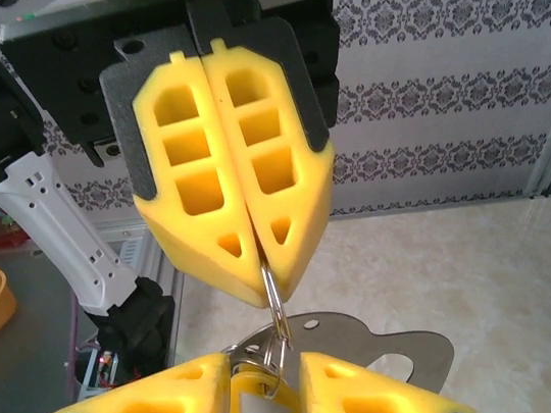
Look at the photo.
Please tell me the depth of the spot at (495, 54) as seen from the camera. I need it in m. A rough figure will do. Answer in a sentence.
Answer:
The spot at (495, 54) has a depth from the camera of 0.67 meters.
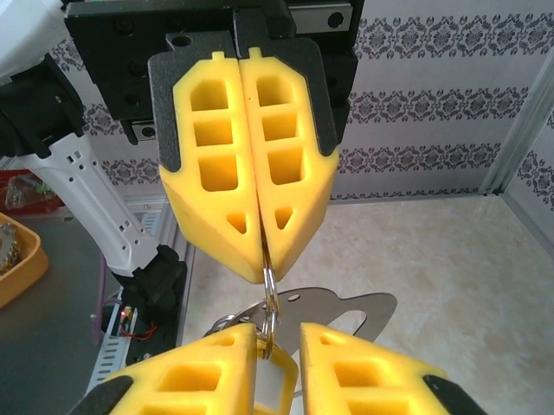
Please tell me the depth of the orange bin at (17, 255) as seen from the camera. I need it in m. A rough figure will do. Answer in a sentence.
Answer:
The orange bin at (17, 255) has a depth from the camera of 0.64 meters.
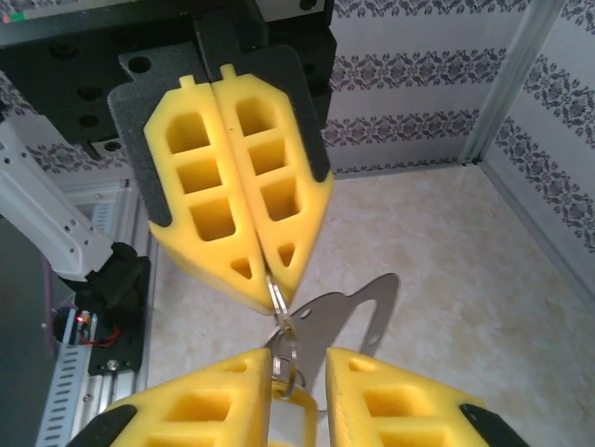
Please tell me the depth of the spot at (5, 330) as seen from the camera. I need it in m. A rough figure will do. Answer in a sentence.
Answer:
The spot at (5, 330) has a depth from the camera of 0.55 meters.
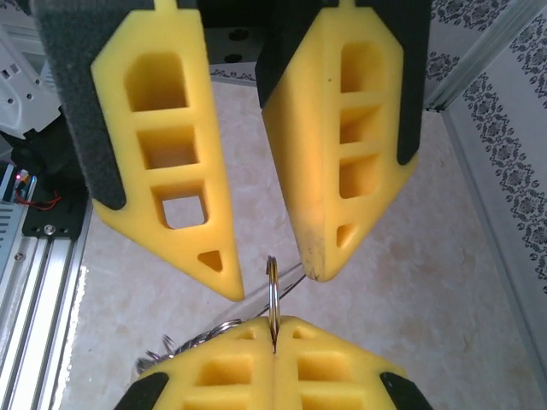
Please tell me the depth of the spot at (15, 137) as seen from the camera. I need it in m. A rough figure will do. Answer in a sentence.
Answer:
The spot at (15, 137) has a depth from the camera of 0.37 meters.
